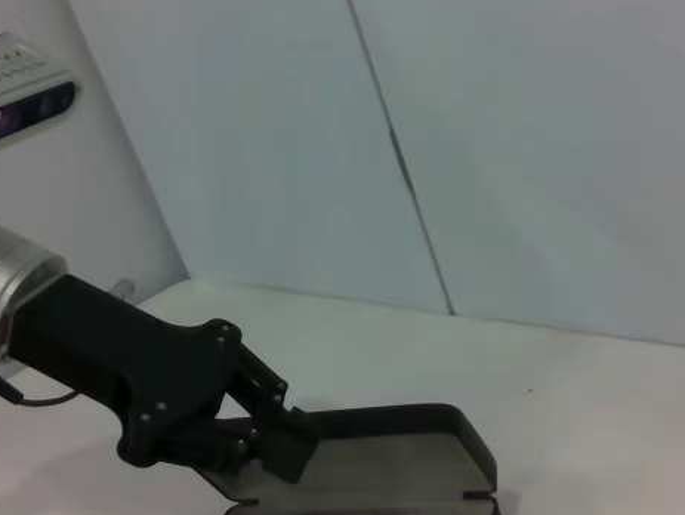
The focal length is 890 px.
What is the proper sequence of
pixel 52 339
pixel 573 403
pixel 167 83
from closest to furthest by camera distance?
pixel 52 339 → pixel 573 403 → pixel 167 83

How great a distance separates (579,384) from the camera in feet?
1.856

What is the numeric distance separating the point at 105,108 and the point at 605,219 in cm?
59.9

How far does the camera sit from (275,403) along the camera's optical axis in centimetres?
43.7

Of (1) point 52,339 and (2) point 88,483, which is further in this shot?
(2) point 88,483

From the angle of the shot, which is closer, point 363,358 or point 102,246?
point 363,358

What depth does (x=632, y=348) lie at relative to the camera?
1.910ft

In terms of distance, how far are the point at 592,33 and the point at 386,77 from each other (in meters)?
0.168

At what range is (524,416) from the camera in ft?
1.811

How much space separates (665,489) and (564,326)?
0.593 ft

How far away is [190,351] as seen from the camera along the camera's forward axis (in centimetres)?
42.0

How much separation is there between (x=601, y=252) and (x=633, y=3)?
163 mm

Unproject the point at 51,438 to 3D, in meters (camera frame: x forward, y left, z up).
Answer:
(0.726, 0.234, -0.146)

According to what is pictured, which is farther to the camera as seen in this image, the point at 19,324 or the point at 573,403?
the point at 573,403

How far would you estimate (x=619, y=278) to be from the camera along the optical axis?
1.856 ft

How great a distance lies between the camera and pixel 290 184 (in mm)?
769

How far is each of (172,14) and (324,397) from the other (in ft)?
1.192

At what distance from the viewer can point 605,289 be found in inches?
22.76

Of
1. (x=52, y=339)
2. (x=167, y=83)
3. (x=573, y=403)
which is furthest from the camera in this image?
(x=167, y=83)

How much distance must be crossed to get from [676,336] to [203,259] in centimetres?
54.4

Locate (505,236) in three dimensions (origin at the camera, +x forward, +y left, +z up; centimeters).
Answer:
(61.6, -11.2, 1.5)

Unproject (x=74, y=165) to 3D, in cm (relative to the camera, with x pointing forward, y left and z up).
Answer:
(94.7, 28.2, 9.8)

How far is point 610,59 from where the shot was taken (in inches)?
19.31
